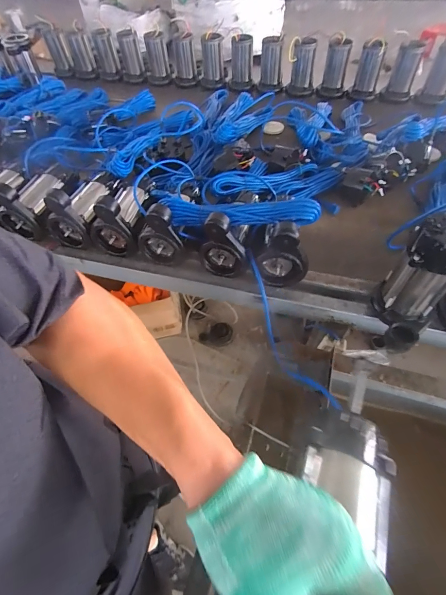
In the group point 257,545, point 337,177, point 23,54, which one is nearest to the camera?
point 257,545

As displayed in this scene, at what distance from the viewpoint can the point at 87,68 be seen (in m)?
1.61

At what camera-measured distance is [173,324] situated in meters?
1.51

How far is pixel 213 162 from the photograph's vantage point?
3.189 feet

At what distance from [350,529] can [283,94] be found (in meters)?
1.52

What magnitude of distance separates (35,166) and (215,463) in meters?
1.13

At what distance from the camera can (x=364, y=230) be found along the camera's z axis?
842mm

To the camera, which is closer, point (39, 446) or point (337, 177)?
point (39, 446)

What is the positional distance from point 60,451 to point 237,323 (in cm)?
137.7

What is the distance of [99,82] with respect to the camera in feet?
5.10

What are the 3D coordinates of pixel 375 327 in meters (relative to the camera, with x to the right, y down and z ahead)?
(0.336, 0.066, 0.697)

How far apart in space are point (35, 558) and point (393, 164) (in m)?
1.06

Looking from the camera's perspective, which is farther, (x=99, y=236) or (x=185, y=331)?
(x=185, y=331)

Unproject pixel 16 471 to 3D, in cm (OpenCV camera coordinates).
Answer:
(-13.0, 10.9, 19.9)

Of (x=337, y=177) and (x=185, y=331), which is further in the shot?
(x=185, y=331)

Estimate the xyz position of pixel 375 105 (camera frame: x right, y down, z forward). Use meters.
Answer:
(0.622, -0.785, 1.296)

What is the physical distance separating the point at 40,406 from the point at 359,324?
64.9cm

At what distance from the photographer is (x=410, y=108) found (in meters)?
1.25

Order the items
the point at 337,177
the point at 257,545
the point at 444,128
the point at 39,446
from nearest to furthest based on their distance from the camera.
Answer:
1. the point at 257,545
2. the point at 39,446
3. the point at 337,177
4. the point at 444,128

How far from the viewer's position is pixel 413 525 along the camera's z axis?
66.4cm

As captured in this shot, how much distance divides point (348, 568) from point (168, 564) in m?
1.11

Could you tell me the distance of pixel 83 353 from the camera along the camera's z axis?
0.27 m

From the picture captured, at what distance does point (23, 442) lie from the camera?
0.680ft
